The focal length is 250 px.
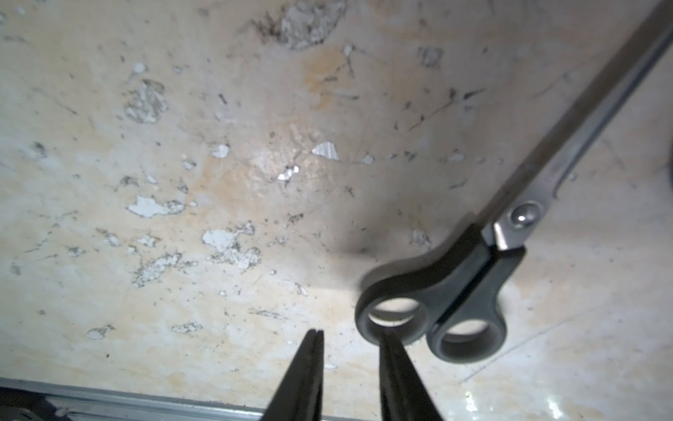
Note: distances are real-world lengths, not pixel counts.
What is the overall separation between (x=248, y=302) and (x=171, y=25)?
102 mm

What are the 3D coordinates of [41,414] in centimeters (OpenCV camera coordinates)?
(-24.7, 15.8, 22.5)

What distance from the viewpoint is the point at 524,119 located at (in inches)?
2.62

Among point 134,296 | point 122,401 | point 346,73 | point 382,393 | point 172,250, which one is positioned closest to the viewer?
point 346,73

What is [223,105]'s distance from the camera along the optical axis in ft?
0.243

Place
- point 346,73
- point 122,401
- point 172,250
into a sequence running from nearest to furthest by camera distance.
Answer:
point 346,73 < point 172,250 < point 122,401

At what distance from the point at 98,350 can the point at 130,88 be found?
0.171 metres

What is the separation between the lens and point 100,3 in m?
0.064

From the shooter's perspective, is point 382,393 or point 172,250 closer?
point 382,393

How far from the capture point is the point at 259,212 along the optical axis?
0.093 meters

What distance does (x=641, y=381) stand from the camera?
0.122 meters

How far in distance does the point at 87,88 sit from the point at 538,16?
122 millimetres

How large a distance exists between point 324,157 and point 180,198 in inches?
2.22

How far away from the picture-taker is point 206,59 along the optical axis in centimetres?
6.8

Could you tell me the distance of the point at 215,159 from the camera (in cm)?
8.4

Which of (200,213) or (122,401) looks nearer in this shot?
(200,213)

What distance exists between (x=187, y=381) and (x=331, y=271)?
0.146 meters

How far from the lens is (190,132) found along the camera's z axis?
7.9 cm

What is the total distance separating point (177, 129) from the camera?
80 mm

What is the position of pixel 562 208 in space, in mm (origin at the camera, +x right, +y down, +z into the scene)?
(71, -1, 79)

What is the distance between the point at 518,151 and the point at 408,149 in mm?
31

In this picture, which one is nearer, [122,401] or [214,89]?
[214,89]

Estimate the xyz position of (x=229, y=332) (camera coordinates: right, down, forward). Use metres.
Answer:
(-0.056, 0.060, 0.138)
